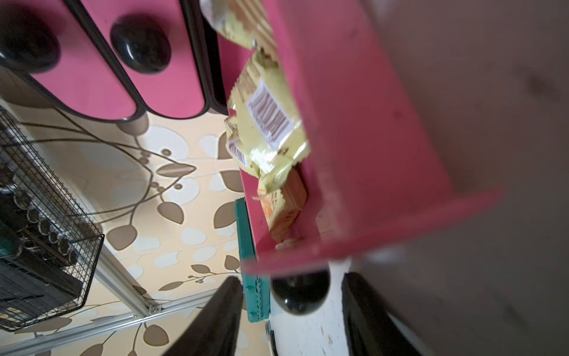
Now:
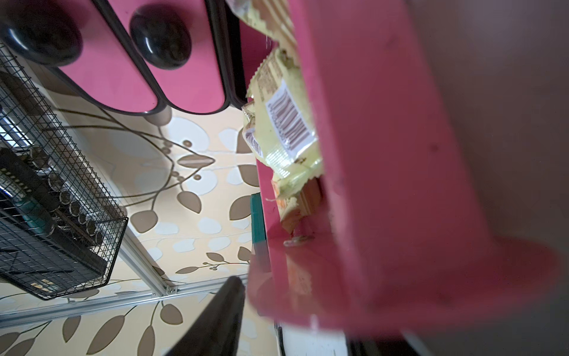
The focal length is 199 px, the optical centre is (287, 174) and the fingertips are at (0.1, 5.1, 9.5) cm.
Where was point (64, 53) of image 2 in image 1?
[41, 60]
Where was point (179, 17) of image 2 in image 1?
[157, 25]
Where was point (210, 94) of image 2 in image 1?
[190, 99]
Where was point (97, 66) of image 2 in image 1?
[74, 74]
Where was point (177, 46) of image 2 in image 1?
[156, 52]
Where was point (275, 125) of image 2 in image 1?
[256, 121]
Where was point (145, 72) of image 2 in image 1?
[123, 78]
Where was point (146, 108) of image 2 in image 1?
[125, 115]
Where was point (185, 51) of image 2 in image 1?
[164, 57]
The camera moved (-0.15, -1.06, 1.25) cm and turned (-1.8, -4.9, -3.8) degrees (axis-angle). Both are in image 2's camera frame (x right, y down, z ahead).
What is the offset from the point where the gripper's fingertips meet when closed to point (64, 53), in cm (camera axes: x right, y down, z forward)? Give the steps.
In image 1: (41, 60)
Lens distortion: small
Corrected for the turn = (41, 60) rotated by (1.8, 4.9, 3.8) degrees = (83, 48)
Disparity in x = 83 − 64 = 19 px
Pixels from centre = 83 − 287 = -204 px
Depth = (focal length × move right − pixels from centre × move ahead) ÷ disparity = (199 × (-0.15) − (-204) × 1.25) ÷ 19 = (-29.85 − (-255)) ÷ 19 = 225.15 ÷ 19 = 11.8 cm
Right of the camera ≈ -13.3 cm
Down from the camera ≈ -6.7 cm
Offset = (right, down, depth) − fingertips = (-13.3, -6.7, 11.8) − (0.1, 5.1, 9.5) = (-13.4, -11.8, 2.3) cm
Between the fingers? no
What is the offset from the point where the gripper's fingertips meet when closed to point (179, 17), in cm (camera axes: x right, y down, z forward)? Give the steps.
In image 1: (157, 25)
Lens distortion: small
Corrected for the turn = (157, 25) rotated by (1.8, 4.9, 3.8) degrees = (187, 15)
Disparity in x = 187 − 179 = 8 px, too small to triangulate
Depth ≈ 12.3 cm
Right of the camera ≈ -6.7 cm
Down from the camera ≈ -9.1 cm
Offset = (right, down, depth) − fingertips = (-6.7, -9.1, 12.3) − (0.1, 5.1, 9.5) = (-6.8, -14.2, 2.8) cm
Between the fingers? no
